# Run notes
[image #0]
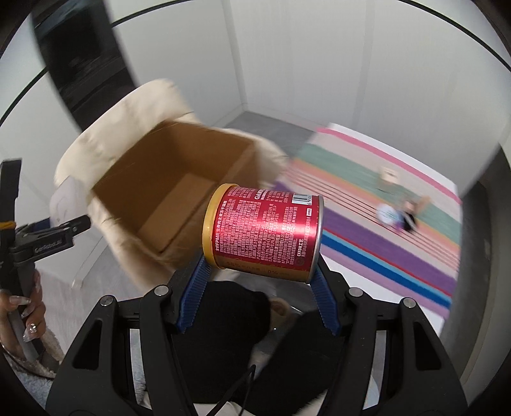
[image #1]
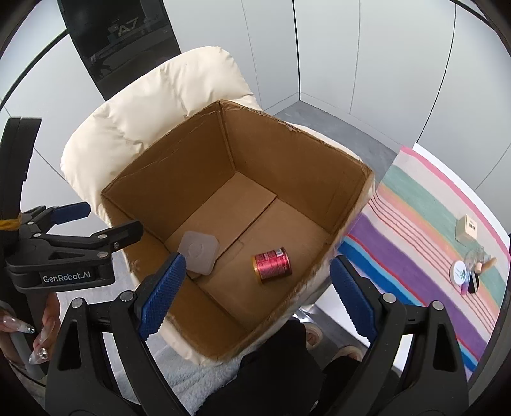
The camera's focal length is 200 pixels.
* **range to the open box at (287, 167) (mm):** 337
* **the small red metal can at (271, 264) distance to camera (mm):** 320
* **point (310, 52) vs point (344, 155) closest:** point (344, 155)
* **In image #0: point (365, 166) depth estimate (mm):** 514
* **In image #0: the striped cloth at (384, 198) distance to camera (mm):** 449
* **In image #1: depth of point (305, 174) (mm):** 316
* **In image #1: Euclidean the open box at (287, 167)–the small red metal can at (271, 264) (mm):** 170
